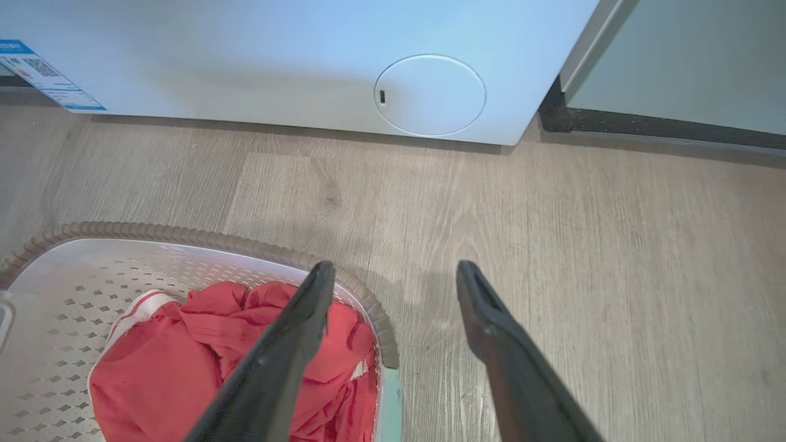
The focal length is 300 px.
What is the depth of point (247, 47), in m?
0.264
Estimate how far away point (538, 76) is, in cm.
26.2
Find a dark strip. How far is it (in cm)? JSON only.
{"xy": [662, 123], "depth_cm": 31.5}
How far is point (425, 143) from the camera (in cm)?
40.3
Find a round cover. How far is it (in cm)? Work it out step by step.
Pixel: (429, 94)
Endpoints: (375, 95), (485, 95)
Apparent size = 485 − 375 = 110 px
True size ≈ 10.7 cm
Depth = focal length × true size / apparent size = 300 × 10.7 / 110 = 29.2 cm
